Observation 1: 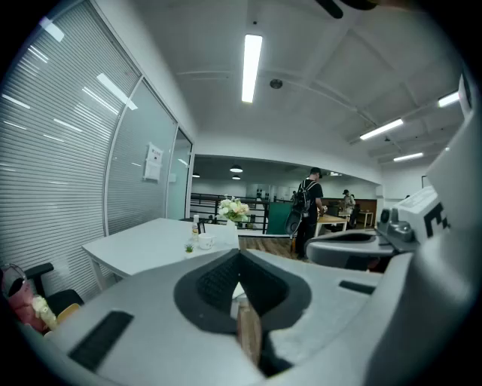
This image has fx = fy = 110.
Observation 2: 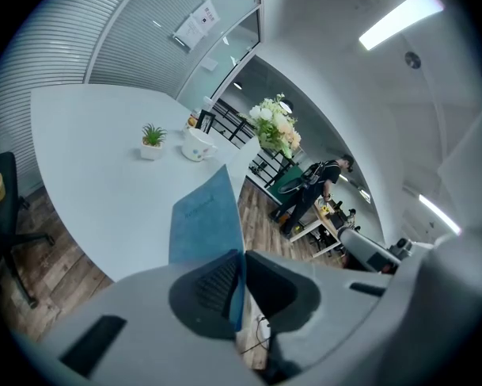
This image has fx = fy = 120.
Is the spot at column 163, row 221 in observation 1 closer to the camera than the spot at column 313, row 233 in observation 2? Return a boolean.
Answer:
True
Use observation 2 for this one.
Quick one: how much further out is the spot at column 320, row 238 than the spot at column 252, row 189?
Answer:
Approx. 0.43 m
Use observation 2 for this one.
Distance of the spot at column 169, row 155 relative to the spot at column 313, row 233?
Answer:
Approx. 3.65 m
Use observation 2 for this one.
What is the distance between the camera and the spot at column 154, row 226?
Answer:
Approx. 0.18 m
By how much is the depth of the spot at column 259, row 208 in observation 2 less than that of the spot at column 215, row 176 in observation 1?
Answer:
2.42 m
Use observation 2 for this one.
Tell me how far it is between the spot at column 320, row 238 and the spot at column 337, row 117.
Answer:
Approx. 2.96 m
